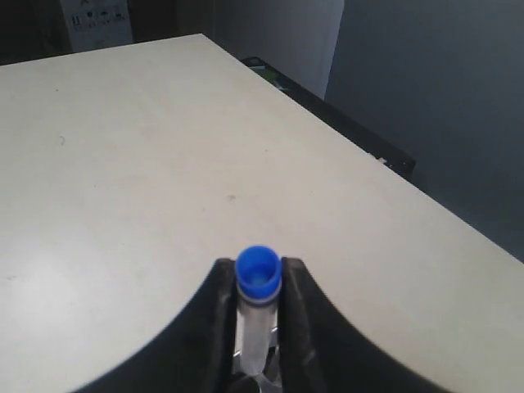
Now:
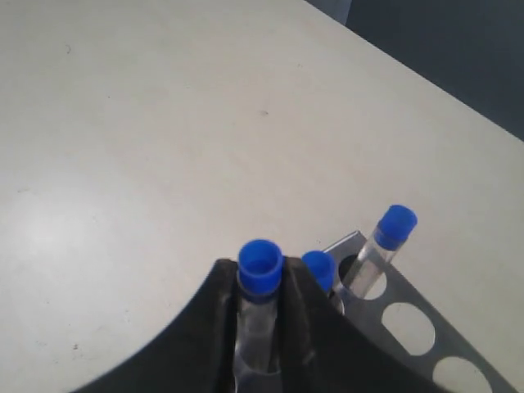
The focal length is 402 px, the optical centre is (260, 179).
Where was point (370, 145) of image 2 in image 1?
[323, 225]
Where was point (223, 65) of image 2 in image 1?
[198, 152]
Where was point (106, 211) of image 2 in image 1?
[82, 295]
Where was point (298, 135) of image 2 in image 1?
[260, 217]
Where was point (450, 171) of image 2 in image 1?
[393, 249]
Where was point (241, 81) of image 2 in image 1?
[212, 167]
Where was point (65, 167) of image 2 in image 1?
[51, 254]
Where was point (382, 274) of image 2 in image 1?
hidden
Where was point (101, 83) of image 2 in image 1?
[88, 173]
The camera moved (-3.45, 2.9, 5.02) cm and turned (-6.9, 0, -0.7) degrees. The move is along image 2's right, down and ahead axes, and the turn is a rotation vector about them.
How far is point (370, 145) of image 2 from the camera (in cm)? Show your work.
Same point in image 1: (323, 225)
Lens distortion: small
Without the rotation = (323, 225) rotated by (6.9, 0, 0.7) degrees = (322, 177)
Shift in x = 322 − 370 = -48 px
Pixels from centre = 322 − 260 = 62 px
Depth = (focal length × move right − pixels from centre × move ahead) ÷ shift = (402 × (-3.45) − 62 × 5.02) ÷ (-48) = (-1386.9 − 311.24) ÷ (-48) = -1698.14 ÷ (-48) = 35.4 cm
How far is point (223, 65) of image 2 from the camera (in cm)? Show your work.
Same point in image 1: (198, 152)
Lens distortion: small
Without the rotation = (198, 152) rotated by (6.9, 0, 0.7) degrees = (198, 102)
Shift in y = 102 − 65 = 37 px
Pixels from centre = 102 − 179 = -77 px
Depth = (focal length × move down − pixels from centre × move ahead) ÷ shift = (402 × 2.9 − (-77) × 5.02) ÷ 37 = (1165.8 − (-386.54)) ÷ 37 = 1552.34 ÷ 37 = 42.0 cm
